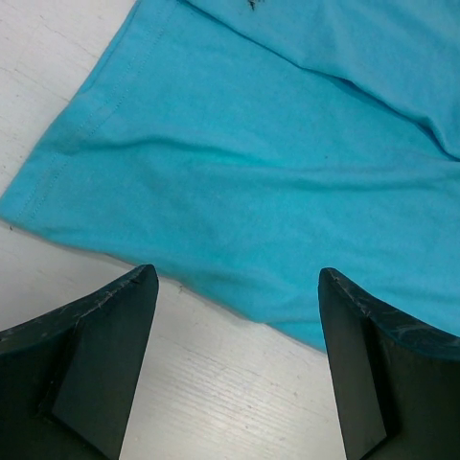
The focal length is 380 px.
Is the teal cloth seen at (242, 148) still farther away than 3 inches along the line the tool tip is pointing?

yes

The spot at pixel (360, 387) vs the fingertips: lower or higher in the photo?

lower

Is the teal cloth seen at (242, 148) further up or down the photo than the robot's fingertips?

up

